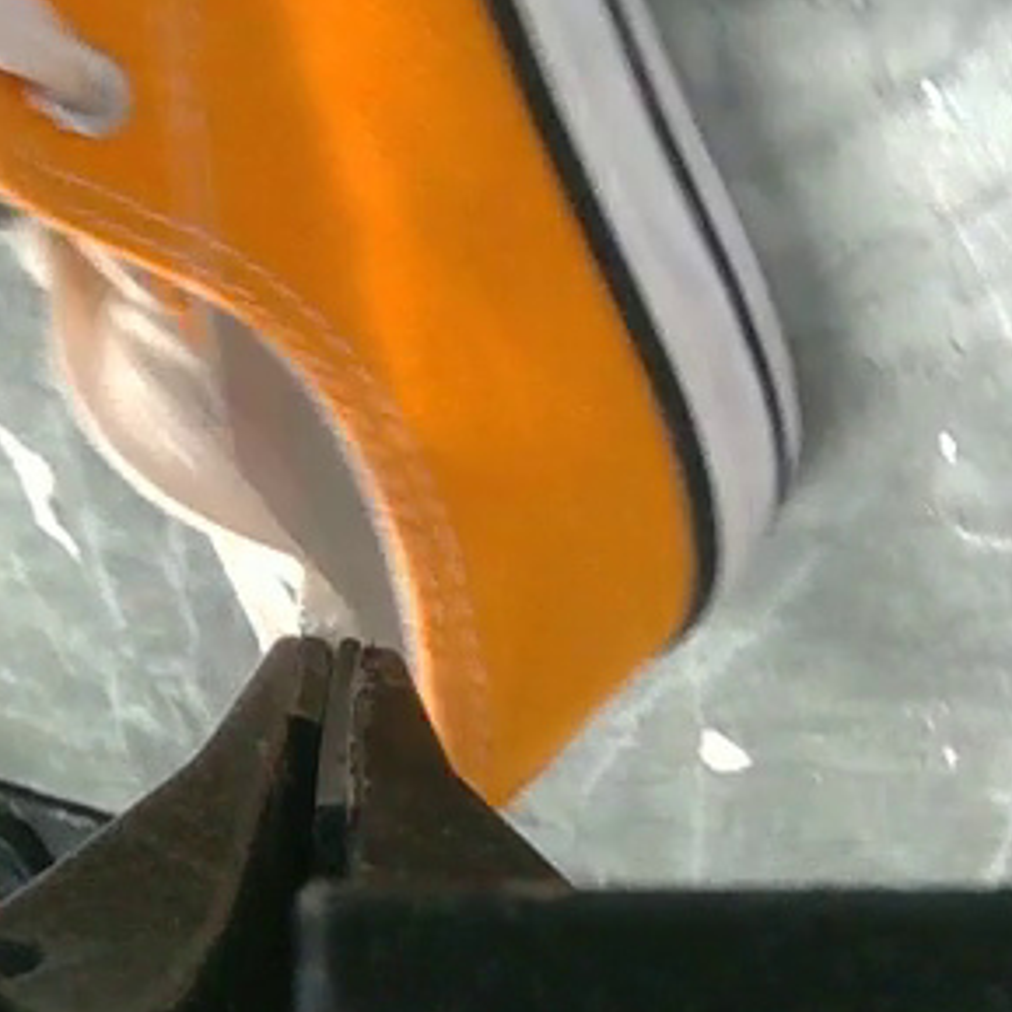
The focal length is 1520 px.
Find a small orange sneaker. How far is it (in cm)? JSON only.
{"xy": [257, 15], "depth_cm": 15.6}
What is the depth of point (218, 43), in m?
0.156
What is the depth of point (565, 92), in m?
0.167
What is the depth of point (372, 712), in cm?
12.2
